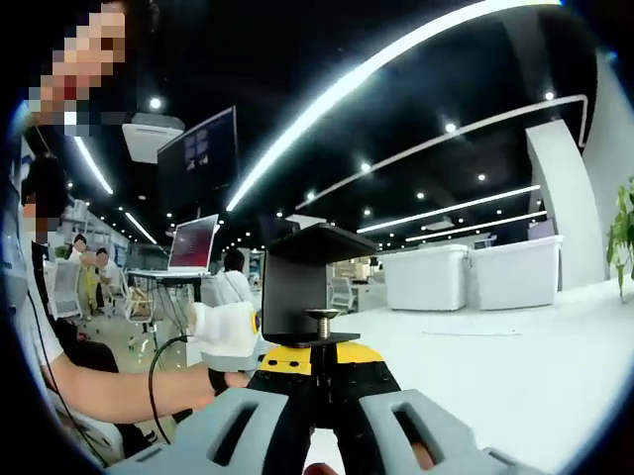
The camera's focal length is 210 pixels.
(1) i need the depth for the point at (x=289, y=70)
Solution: That's 169.5 cm.
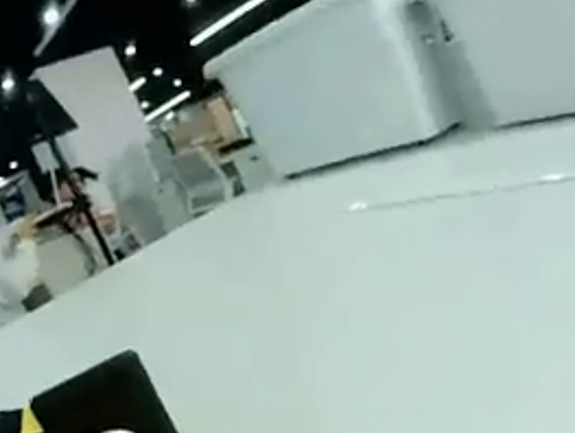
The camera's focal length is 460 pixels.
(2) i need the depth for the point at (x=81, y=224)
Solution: That's 196.8 cm.
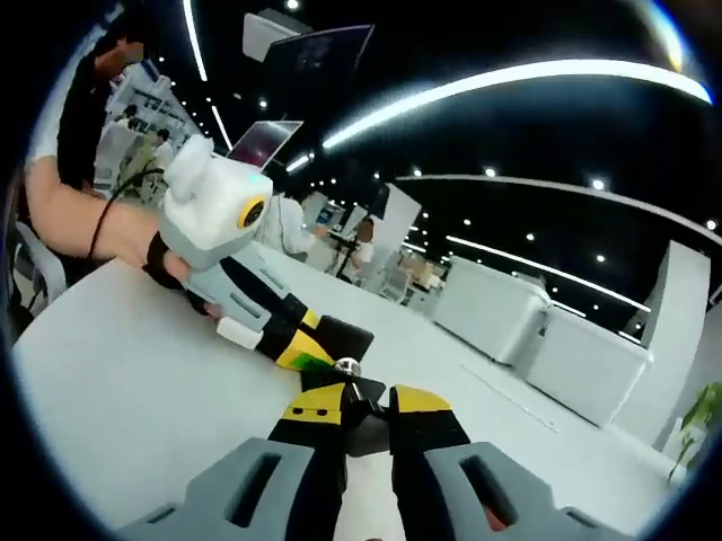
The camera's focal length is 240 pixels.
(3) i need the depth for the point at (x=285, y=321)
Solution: That's 16.5 cm.
